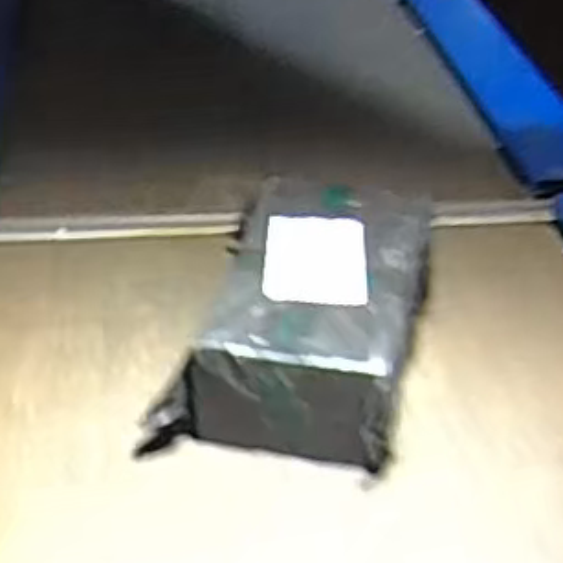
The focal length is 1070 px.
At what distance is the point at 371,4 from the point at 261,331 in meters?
1.169

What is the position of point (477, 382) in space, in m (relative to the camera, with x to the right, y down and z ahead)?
(0.173, 0.089, 0.939)

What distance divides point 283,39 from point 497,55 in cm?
36.7

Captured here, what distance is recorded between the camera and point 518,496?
78.8cm

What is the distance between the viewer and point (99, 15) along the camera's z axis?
1768mm

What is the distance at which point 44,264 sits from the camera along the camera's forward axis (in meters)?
1.080

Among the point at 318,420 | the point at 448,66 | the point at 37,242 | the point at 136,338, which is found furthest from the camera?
the point at 448,66

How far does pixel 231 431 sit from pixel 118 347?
181 mm

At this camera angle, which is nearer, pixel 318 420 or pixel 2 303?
pixel 318 420

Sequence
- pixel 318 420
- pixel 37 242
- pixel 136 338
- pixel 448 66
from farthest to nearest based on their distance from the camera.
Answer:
pixel 448 66 → pixel 37 242 → pixel 136 338 → pixel 318 420

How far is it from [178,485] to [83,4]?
3.809 ft

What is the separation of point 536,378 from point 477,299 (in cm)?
14.0

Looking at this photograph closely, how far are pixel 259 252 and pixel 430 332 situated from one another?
0.655 ft

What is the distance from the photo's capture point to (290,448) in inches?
32.15

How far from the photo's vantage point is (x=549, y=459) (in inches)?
33.15

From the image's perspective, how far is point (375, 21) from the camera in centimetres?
179.2

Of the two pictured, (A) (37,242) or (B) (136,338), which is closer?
(B) (136,338)

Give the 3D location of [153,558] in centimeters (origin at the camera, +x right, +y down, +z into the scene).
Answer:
(-9.4, 20.3, 78.1)

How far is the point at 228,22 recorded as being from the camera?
1.770 meters

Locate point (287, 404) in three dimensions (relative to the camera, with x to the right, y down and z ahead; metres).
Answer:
(0.004, 0.092, 0.799)

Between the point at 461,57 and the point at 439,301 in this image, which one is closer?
the point at 439,301

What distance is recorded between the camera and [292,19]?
5.922 feet

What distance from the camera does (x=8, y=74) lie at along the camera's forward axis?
1412 mm
